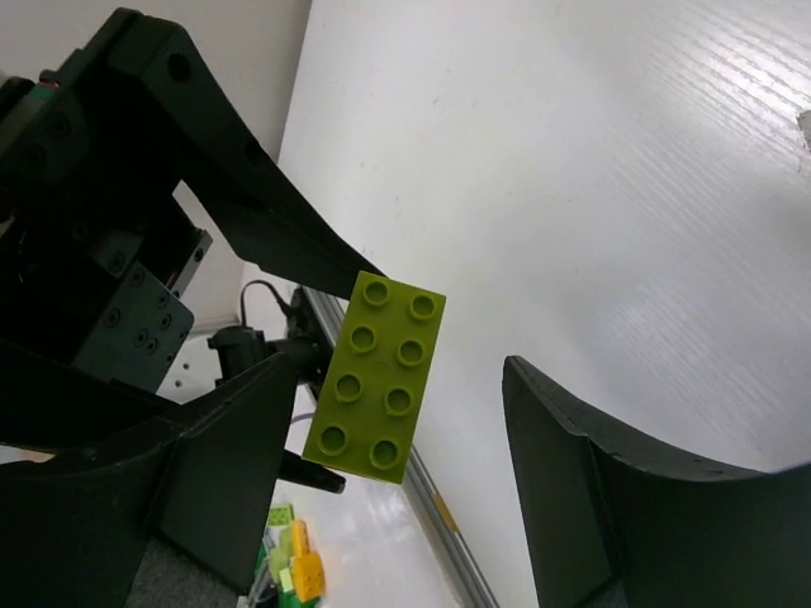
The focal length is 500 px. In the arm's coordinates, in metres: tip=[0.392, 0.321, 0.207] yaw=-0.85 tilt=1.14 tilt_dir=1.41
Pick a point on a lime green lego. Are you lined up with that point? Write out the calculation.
Lime green lego: pixel (364, 423)
Spot straight below the gripper: (431, 359)
Offset right in the picture ≈ -0.007 m
Offset up in the picture ≈ -0.018 m
Picture right, in the arm's axes = (cos(yaw), sin(yaw)) = (cos(-0.85), sin(-0.85)) = (0.660, -0.751)
Picture up, in the arm's axes = (-sin(yaw), cos(yaw)) = (0.751, 0.660)
Move = offset right × picture right + offset up × picture up = -0.007 × (0.660, -0.751) + (-0.018) × (0.751, 0.660) = (-0.018, -0.007) m
New position = tip + move = (0.392, 0.321) + (-0.018, -0.007) = (0.374, 0.314) m
Length of the move = √((-0.018)² + (-0.007)²) = 0.019 m
Lined up (within 0.02 m)? 0.019 < 0.02, so yes
